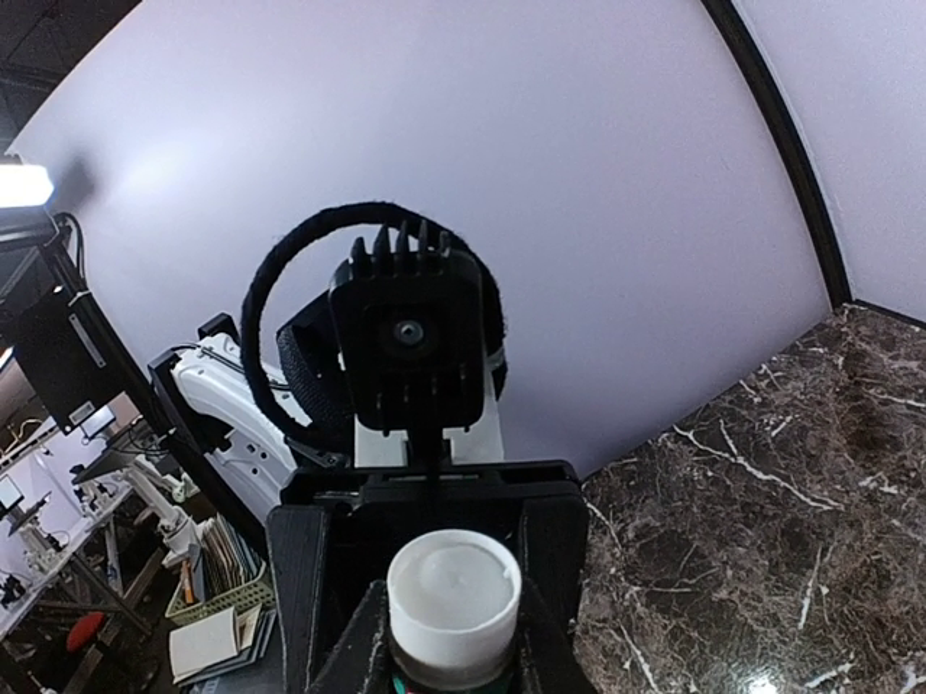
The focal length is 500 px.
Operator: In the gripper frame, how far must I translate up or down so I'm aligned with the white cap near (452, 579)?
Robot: Approximately 0.9 in up.
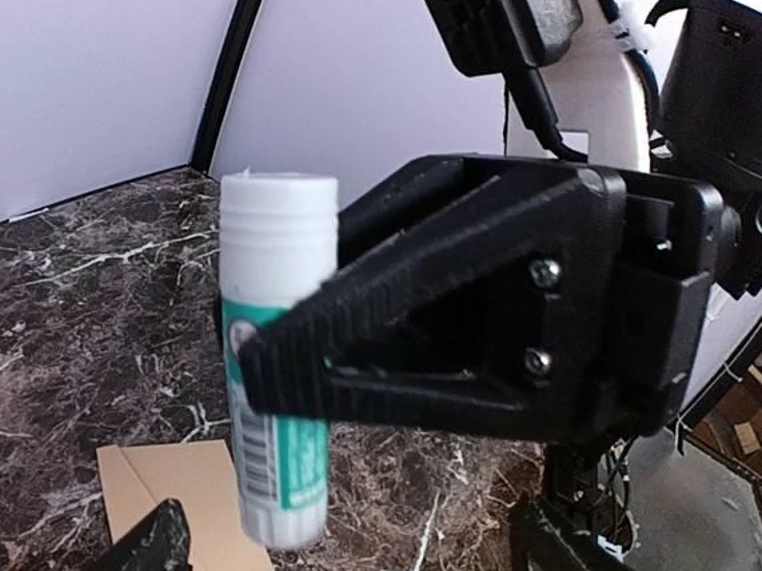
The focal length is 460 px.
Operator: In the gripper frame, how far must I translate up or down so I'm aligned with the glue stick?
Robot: Approximately 2.5 in up.
